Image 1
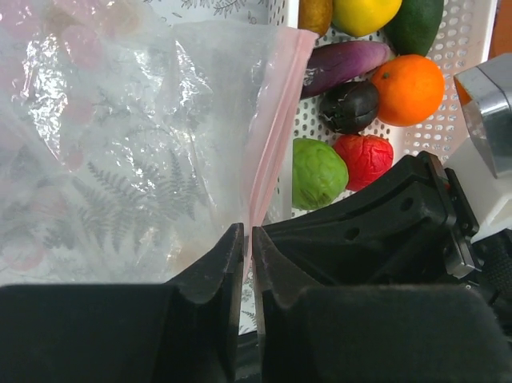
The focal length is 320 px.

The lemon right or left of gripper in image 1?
right
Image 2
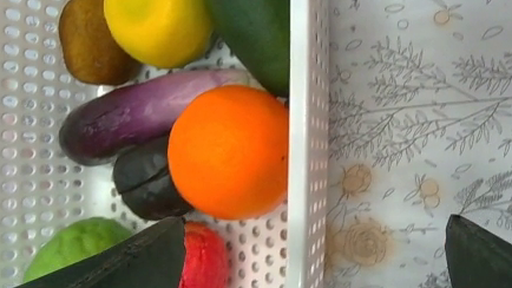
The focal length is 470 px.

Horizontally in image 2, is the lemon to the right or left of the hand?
left
